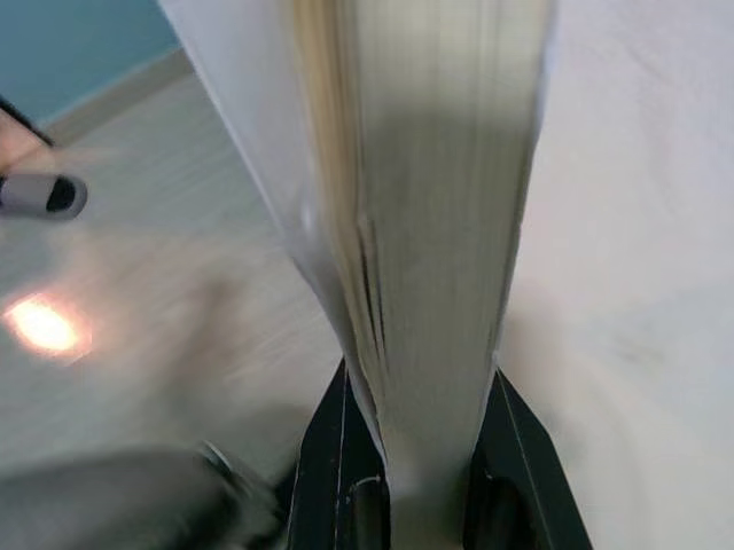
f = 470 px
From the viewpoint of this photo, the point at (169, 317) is 0.85 meters away.
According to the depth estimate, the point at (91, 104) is 1.06 meters from the camera.
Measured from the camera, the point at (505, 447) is 0.06 meters away.
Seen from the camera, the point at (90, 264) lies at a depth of 0.89 meters.
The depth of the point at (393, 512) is 0.07 meters.
